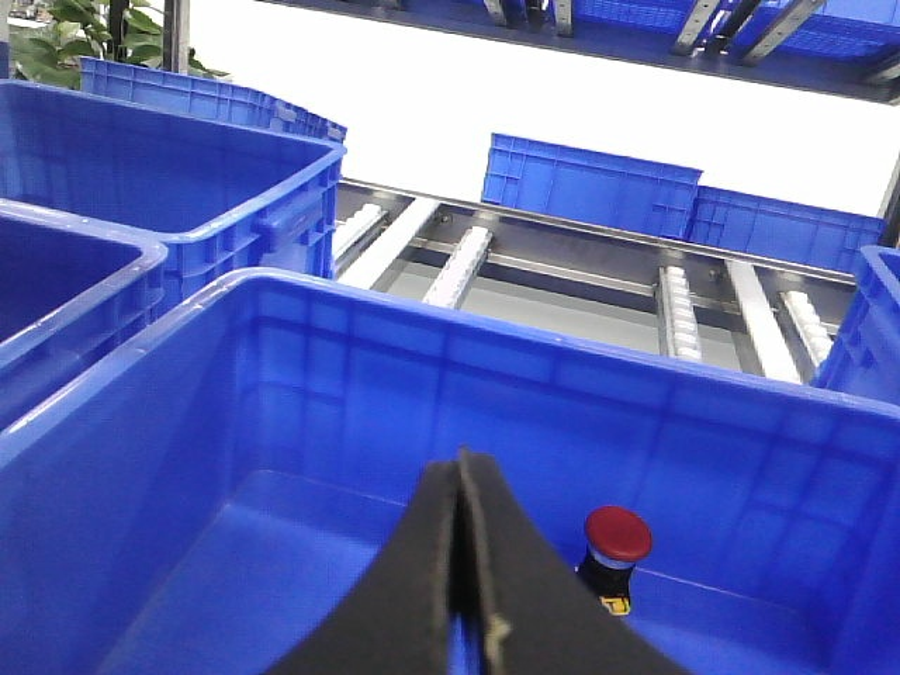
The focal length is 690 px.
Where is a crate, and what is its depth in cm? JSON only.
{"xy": [613, 190], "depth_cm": 113.2}
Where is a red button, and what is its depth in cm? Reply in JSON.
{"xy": [616, 533], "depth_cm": 38.5}
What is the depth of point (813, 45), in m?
1.262
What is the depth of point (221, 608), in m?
0.394
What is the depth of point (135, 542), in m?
0.367
